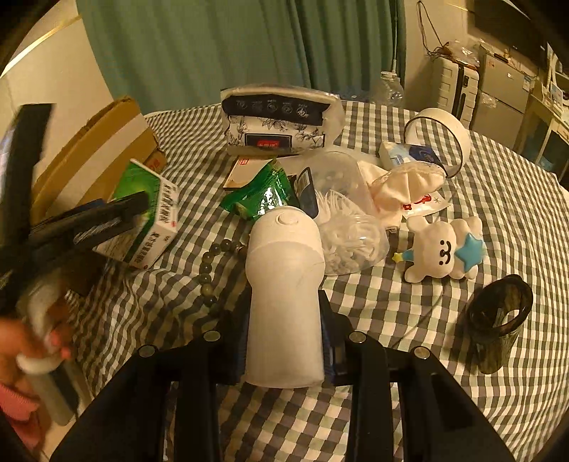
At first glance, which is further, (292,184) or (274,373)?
(292,184)

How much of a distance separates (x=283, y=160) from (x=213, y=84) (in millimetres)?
1019

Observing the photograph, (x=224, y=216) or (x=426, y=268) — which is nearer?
(x=426, y=268)

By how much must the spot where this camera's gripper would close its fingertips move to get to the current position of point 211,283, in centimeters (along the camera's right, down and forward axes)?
(-6.9, 0.7, 6.2)

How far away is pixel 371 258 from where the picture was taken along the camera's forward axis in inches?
6.15

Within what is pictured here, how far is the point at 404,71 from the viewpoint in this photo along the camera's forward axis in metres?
1.102

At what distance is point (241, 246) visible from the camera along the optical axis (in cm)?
20.6

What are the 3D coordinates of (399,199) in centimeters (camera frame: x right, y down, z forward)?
(9.0, -2.9, 15.5)

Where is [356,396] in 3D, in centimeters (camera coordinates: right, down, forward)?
(2.1, 4.8, 5.0)

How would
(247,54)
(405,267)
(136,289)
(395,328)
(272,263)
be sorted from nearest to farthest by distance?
(272,263), (395,328), (405,267), (136,289), (247,54)

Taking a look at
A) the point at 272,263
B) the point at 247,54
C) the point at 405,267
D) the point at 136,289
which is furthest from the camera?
the point at 247,54

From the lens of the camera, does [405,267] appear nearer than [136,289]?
Yes

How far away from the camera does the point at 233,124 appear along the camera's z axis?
0.667 feet

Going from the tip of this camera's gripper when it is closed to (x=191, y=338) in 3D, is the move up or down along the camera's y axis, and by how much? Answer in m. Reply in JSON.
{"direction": "down", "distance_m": 0.050}

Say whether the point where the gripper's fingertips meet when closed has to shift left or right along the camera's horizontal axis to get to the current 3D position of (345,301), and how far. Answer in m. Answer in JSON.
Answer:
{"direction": "right", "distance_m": 0.046}

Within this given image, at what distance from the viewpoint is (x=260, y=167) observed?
219 mm

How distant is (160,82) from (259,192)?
90.2cm

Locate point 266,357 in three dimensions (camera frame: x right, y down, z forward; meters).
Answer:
(-0.007, 0.048, 0.077)

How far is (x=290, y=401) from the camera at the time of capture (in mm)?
126

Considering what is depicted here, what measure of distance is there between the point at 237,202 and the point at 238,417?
0.184 meters

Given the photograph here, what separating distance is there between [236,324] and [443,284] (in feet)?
0.529

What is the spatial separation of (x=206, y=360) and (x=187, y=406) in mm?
21

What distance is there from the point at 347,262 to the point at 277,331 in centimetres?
9.3

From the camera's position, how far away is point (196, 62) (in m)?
0.712

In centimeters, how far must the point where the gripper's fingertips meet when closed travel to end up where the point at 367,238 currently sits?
7.2

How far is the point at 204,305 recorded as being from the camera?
179 mm

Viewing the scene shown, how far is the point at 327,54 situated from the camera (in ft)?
4.307
